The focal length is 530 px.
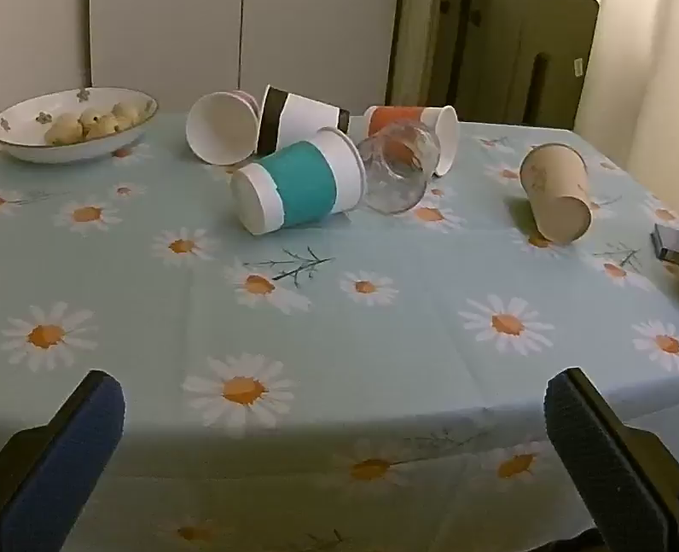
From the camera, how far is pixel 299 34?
157.4 cm

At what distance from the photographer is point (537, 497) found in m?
0.366

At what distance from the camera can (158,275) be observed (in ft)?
1.189

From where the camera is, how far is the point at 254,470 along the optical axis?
0.916 ft

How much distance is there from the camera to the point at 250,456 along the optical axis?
0.889 ft

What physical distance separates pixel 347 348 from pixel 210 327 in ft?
0.285

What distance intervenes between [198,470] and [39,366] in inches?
4.42

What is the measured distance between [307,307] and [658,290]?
307 millimetres

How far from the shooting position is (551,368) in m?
0.320

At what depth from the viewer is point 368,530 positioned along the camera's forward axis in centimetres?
34.3

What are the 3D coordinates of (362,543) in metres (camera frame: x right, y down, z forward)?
(0.017, 0.199, 0.356)

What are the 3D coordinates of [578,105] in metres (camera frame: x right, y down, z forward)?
(0.668, -0.462, 1.302)

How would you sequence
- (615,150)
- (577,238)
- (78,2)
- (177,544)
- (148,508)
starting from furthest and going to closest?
(78,2) > (615,150) > (577,238) > (177,544) > (148,508)

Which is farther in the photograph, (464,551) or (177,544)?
(464,551)

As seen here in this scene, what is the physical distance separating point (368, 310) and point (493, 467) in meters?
0.137

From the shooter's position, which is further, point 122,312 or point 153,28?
point 153,28

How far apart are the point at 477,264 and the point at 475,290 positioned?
1.47 inches

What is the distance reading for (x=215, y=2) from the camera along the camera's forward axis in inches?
57.70

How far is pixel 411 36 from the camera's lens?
1.534 m

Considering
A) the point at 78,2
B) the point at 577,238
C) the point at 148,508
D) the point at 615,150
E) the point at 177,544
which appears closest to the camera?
the point at 148,508

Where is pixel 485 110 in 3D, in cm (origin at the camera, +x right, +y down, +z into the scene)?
(38.0, -42.3, 127.8)

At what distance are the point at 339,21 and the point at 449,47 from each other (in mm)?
430

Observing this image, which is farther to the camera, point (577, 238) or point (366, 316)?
point (577, 238)
